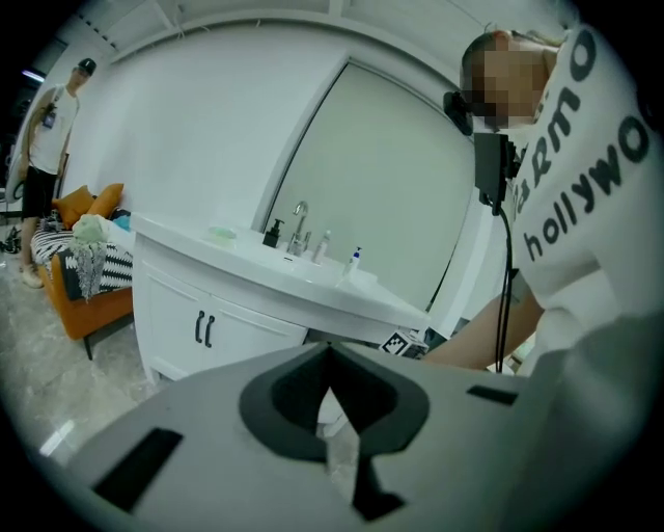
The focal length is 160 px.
Relative to the camera, pixel [446, 227] is deeper than pixel [304, 298] by 0.783 metres.
Relative to the camera, pixel [330, 208] is deeper than pixel [197, 342] by 0.614 metres.
The image puts pixel [238, 174] at a depth of 0.712 metres.
